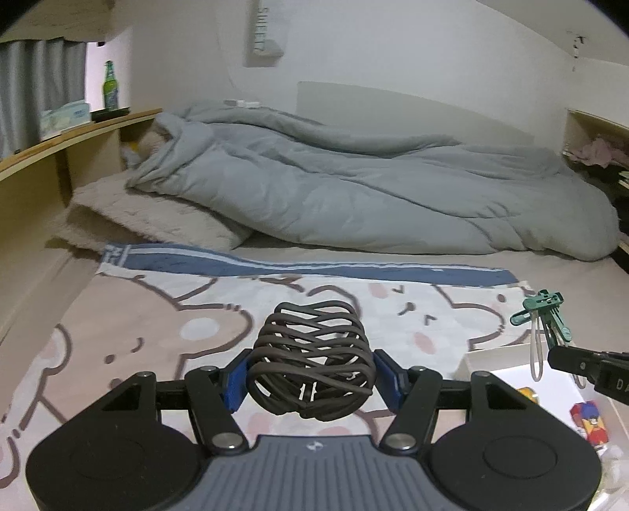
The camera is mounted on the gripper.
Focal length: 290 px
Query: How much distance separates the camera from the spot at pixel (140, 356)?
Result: 37.9 cm
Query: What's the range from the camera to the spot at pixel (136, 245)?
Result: 53.9 cm
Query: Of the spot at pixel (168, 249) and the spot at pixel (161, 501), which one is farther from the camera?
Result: The spot at pixel (168, 249)
